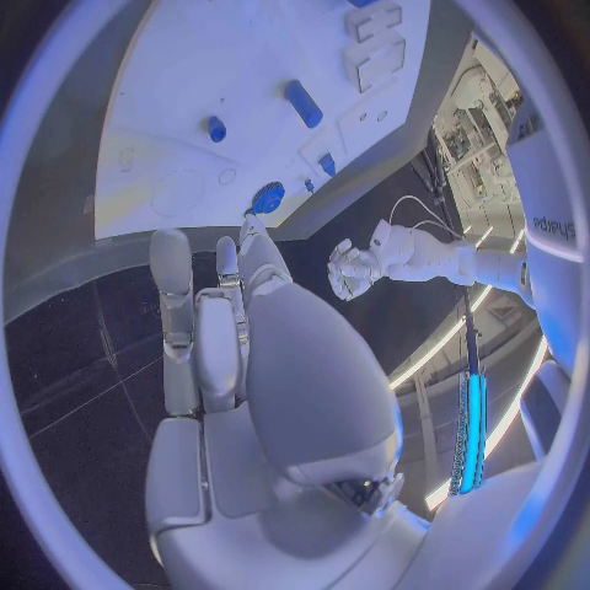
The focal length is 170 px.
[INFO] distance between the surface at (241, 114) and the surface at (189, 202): 11.2 cm
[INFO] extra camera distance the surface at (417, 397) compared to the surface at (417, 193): 163.8 cm
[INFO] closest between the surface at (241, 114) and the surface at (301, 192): the surface at (241, 114)
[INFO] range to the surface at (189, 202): 18.1 cm
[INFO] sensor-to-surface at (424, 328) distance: 86.7 cm
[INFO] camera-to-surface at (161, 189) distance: 13.6 cm
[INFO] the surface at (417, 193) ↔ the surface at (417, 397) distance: 299.4 cm
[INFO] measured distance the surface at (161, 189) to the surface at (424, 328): 129.6 cm
